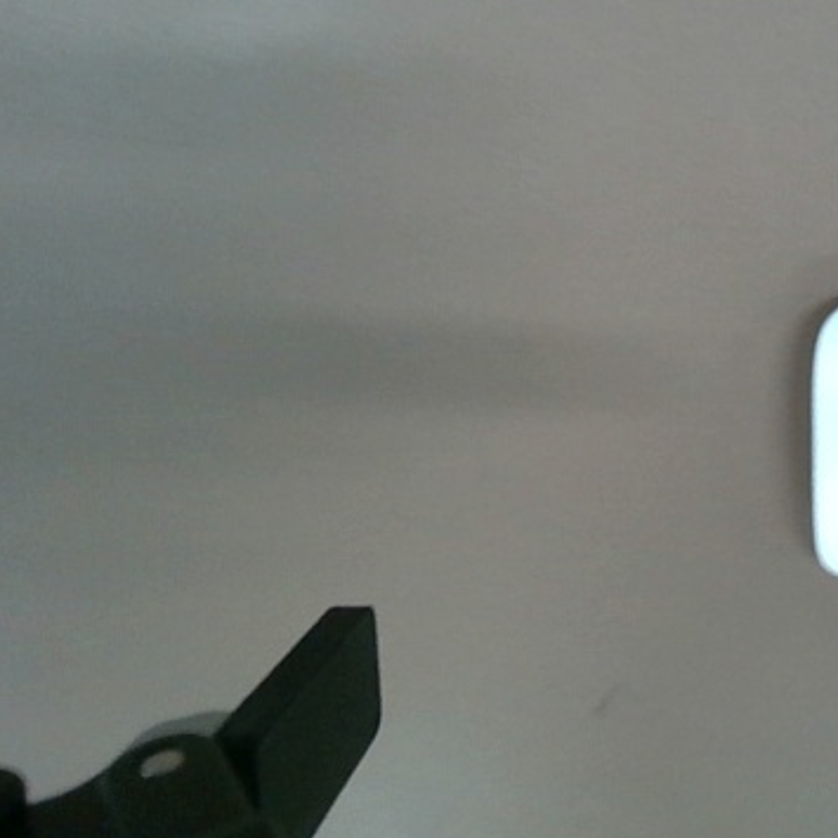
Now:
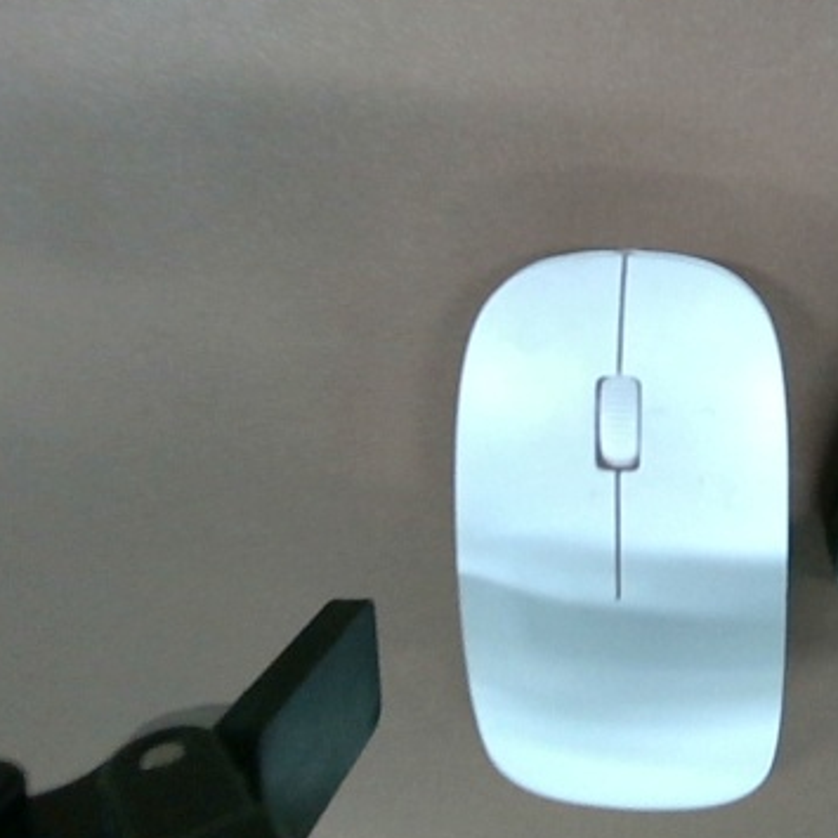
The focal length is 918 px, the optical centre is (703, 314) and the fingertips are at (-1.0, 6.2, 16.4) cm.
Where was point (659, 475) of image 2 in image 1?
out of view
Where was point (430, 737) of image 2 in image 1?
[773, 551]
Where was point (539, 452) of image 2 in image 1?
out of view
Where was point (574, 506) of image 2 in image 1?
out of view
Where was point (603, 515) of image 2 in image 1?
out of view
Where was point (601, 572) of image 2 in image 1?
out of view
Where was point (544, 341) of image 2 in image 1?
out of view
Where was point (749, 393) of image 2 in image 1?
out of view
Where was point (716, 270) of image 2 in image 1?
out of view
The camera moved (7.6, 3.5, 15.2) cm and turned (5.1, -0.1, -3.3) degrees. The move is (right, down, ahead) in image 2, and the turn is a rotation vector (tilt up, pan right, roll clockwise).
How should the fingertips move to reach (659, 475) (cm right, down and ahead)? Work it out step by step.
In image 1: out of view, so can't triangulate
Depth ≈ 14.7 cm
Right of the camera = (x - centre x) * depth / focal length = (659 - 703) * 14.7 / 918 = -0.7 cm
Down from the camera = (y - centre y) * depth / focal length = (475 - 314) * 14.7 / 918 = 2.6 cm
Offset = (right, down, depth) - fingertips = (-0.7, 2.6, 14.7) - (-1.0, 6.2, 16.4) = (0.3, -3.6, -1.7) cm
Between the fingers? no
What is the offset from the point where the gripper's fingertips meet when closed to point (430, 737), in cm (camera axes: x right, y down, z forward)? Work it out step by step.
In image 1: (773, 551)
Lens distortion: small
With the camera's turn undone = (773, 551) rotated by (-5.1, 0.1, 3.3) degrees = (760, 644)
Parallax in x = 760 - 430 = 330 px
Pixels from centre = 760 - 703 = 57 px
Depth = (focal length * move right - pixels from centre * move ahead) / parallax = (918 * 7.6 - 57 * 15.2) / 330 = (6976.8 - 866.4) / 330 = 6110.4 / 330 = 18.5 cm
Right of the camera = (x - centre x) * depth / focal length = (430 - 703) * 18.5 / 918 = -5.5 cm
Down from the camera = (y - centre y) * depth / focal length = (737 - 314) * 18.5 / 918 = 8.5 cm
Offset = (right, down, depth) - fingertips = (-5.5, 8.5, 18.5) - (-1.0, 6.2, 16.4) = (-4.5, 2.3, 2.1) cm
Between the fingers? no
